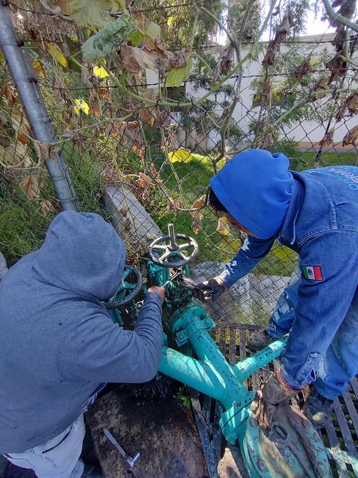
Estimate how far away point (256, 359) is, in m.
1.67
